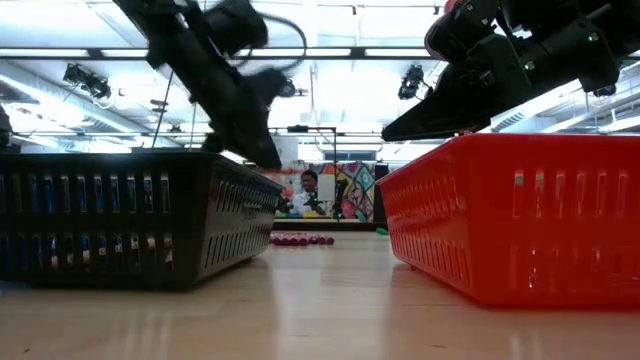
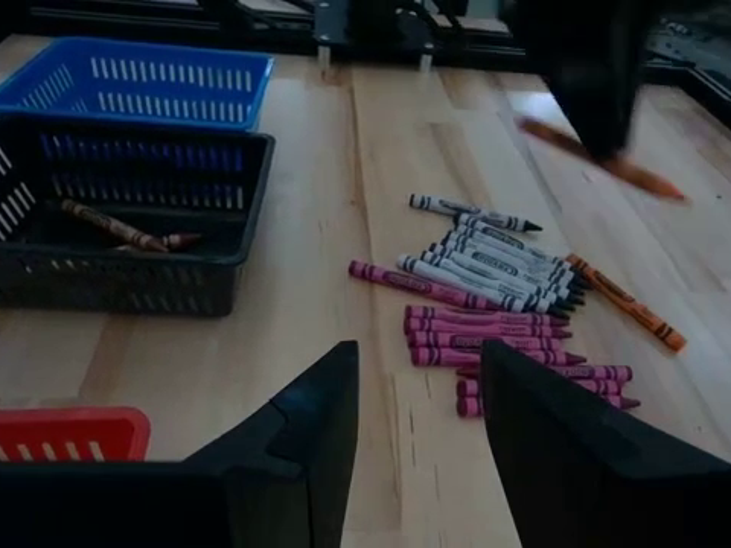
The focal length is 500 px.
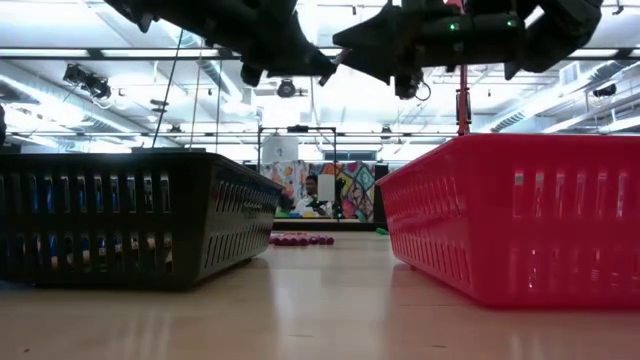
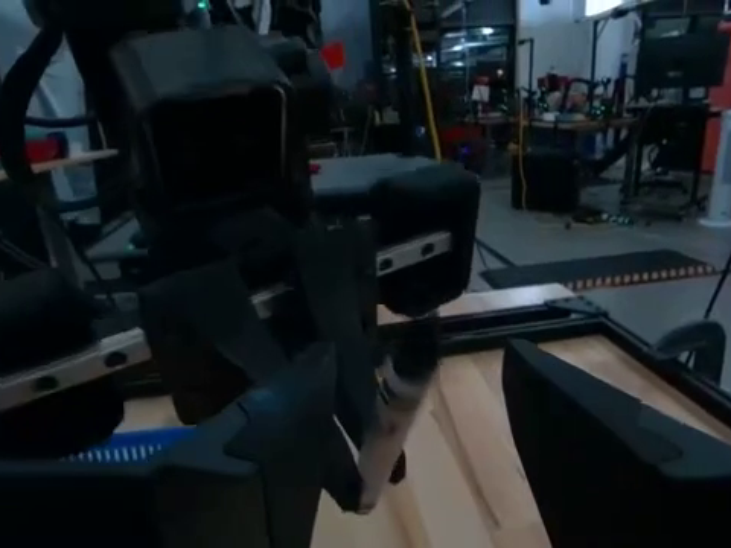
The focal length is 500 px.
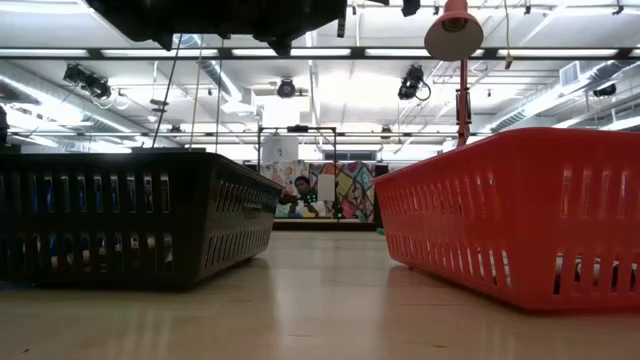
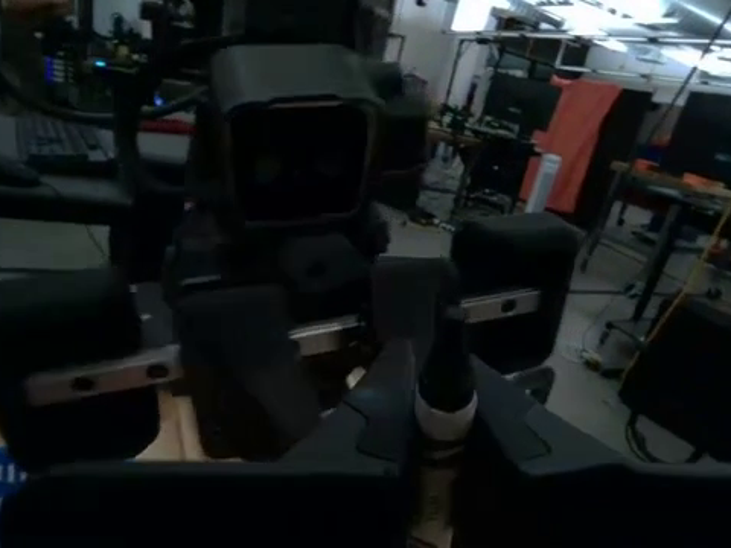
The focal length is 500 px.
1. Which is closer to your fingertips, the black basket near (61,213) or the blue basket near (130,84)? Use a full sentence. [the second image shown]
Checking the black basket near (61,213) against the blue basket near (130,84), the one nearer my gripper is the black basket.
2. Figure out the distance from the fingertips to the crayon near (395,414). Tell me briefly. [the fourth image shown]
The crayon near (395,414) sits 3.0 centimeters from the gripper's fingertips.
